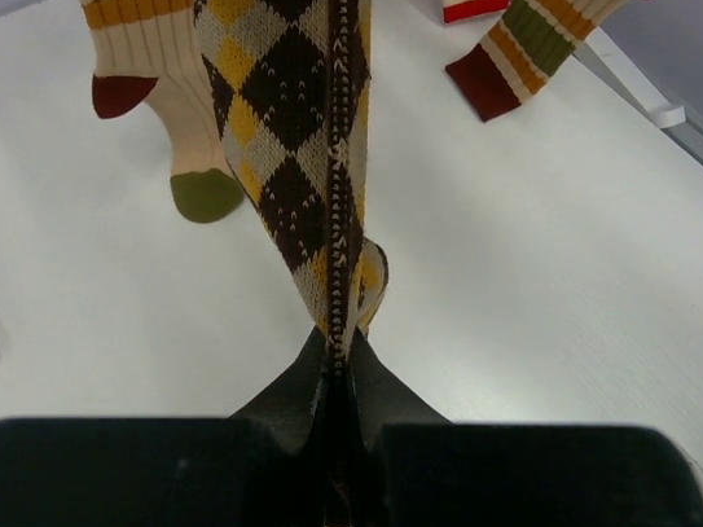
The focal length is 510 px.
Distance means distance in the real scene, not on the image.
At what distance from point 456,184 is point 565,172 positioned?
3.85 inches

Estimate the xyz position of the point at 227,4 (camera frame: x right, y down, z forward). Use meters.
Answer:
(-0.031, -0.065, 0.129)

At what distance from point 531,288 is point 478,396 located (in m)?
0.097

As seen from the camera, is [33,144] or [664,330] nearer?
[664,330]

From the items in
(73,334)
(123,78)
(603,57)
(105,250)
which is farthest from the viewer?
(603,57)

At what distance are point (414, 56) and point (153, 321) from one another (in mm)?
344

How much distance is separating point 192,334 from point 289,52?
28.4 cm

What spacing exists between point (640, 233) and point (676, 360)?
107mm

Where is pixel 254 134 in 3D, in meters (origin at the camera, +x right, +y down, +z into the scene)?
(-0.024, -0.032, 0.128)

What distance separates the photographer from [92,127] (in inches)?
17.39

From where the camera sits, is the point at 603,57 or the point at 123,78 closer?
the point at 123,78

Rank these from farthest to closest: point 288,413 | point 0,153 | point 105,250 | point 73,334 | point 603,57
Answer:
point 603,57 → point 0,153 → point 105,250 → point 73,334 → point 288,413

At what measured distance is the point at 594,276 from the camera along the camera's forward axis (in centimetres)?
39.7

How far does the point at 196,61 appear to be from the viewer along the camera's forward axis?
1.077ft

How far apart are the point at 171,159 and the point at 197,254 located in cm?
9.5

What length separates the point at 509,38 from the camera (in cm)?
44.0

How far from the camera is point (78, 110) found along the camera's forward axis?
1.476 feet

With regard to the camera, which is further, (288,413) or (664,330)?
(664,330)

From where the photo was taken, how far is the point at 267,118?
12.3cm

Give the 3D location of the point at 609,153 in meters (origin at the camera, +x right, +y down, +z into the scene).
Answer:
(0.229, -0.098, 0.453)

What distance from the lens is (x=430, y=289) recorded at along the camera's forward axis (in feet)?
1.266

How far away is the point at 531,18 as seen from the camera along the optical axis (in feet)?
1.327

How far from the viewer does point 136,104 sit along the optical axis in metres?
0.352
